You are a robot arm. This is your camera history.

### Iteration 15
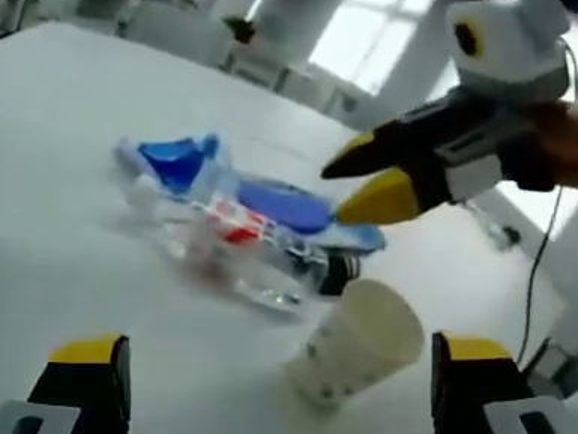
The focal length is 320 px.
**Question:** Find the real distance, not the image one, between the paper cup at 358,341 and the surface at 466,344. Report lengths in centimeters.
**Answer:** 8.0cm

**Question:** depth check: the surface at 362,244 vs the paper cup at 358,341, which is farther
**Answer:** the surface at 362,244

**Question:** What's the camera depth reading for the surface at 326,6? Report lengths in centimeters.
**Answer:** 411.5cm


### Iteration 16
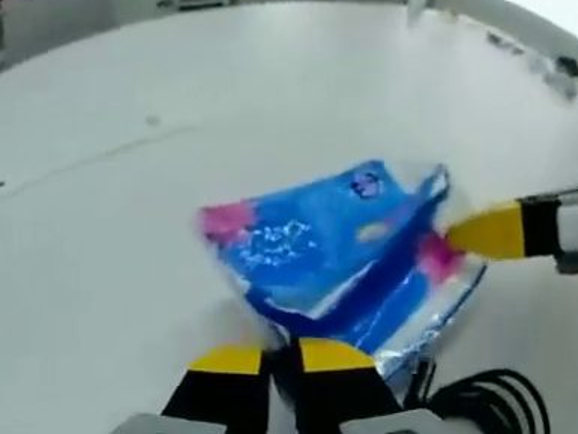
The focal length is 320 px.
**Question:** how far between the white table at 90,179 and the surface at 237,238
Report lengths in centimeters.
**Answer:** 20.7cm

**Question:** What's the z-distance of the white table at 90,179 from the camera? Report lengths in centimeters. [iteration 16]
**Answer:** 25.8cm

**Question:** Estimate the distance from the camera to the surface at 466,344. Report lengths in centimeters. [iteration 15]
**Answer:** 9.8cm


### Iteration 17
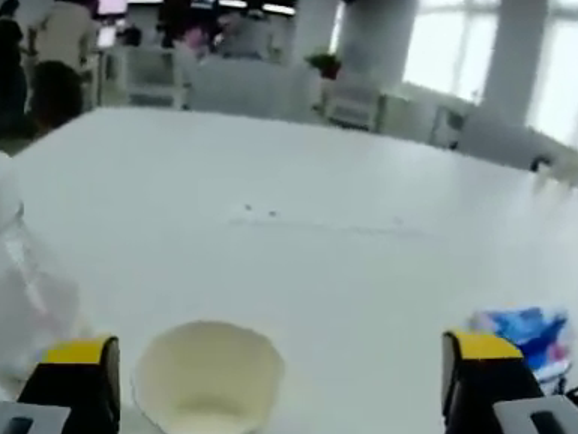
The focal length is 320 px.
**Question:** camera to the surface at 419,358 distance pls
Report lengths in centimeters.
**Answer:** 25.4cm

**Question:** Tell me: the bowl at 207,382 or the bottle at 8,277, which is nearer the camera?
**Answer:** the bottle

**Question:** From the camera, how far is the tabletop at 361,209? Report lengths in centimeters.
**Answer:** 50.1cm

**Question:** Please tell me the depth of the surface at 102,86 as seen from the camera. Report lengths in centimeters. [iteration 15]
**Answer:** 45.5cm


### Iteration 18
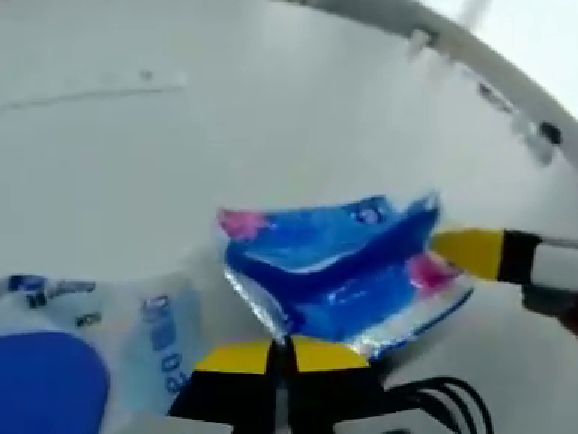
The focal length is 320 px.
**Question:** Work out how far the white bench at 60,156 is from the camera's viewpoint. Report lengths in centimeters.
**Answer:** 19.4cm


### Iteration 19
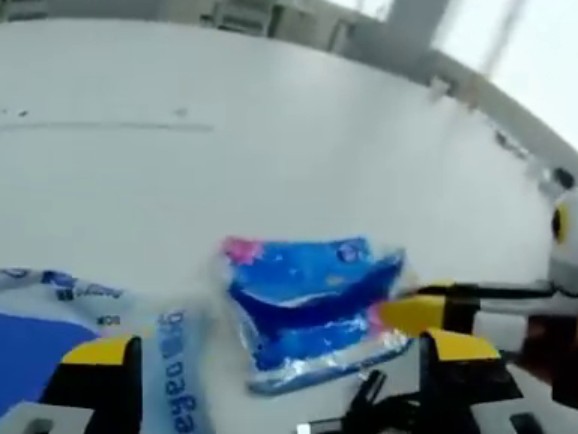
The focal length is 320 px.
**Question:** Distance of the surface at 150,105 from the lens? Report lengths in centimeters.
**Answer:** 34.8cm

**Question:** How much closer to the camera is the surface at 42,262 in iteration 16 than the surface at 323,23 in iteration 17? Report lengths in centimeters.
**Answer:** 450.8cm

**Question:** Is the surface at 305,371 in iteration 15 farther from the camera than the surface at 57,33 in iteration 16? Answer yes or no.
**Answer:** no

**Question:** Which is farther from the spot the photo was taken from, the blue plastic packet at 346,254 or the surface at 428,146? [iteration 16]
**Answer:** the surface at 428,146

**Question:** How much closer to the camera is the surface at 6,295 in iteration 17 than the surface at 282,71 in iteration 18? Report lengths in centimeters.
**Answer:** 33.6cm

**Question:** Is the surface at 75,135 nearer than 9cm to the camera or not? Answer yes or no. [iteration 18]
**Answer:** no

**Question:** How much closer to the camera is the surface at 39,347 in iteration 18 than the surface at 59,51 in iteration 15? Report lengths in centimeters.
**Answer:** 38.5cm

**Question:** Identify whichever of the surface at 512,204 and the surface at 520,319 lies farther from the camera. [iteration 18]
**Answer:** the surface at 512,204

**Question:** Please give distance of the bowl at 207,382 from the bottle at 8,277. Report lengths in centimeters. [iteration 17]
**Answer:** 13.1cm

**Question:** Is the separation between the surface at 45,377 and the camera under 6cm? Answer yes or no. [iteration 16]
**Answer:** no

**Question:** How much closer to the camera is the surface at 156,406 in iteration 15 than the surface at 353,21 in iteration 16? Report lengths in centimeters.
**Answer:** 54.5cm

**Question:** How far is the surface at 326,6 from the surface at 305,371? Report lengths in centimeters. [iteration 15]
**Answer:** 516.3cm

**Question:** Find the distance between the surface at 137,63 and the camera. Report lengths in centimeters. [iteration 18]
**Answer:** 31.3cm

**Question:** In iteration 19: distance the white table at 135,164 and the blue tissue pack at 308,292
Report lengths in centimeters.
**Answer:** 19.1cm

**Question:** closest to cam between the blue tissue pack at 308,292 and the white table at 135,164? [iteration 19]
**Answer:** the blue tissue pack

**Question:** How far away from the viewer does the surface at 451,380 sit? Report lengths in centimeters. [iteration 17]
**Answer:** 8.3cm

